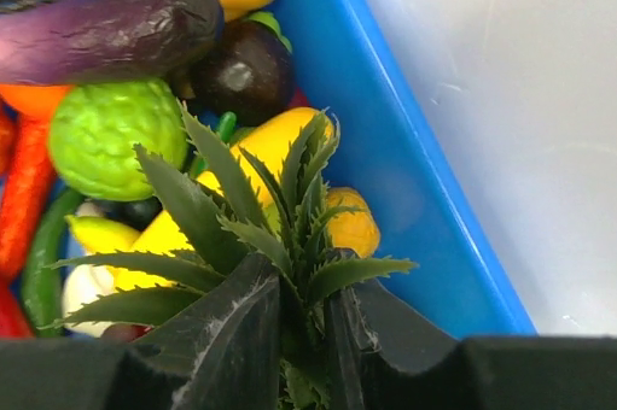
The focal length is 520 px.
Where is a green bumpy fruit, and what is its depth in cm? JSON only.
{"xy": [111, 115], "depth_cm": 26.4}
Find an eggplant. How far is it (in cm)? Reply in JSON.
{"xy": [118, 35], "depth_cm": 24.4}
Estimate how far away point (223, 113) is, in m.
0.307
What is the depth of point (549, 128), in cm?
27.9
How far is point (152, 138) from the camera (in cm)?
26.9
